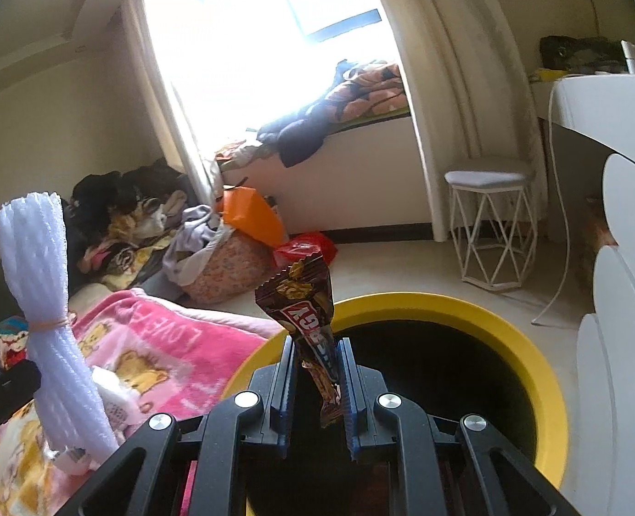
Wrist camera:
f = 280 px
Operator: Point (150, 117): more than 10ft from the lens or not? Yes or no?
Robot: no
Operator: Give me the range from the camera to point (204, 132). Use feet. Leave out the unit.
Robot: 5.7
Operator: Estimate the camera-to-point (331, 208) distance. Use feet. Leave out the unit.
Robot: 5.2
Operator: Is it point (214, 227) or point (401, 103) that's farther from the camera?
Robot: point (214, 227)
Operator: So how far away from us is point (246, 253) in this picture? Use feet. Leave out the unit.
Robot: 5.0
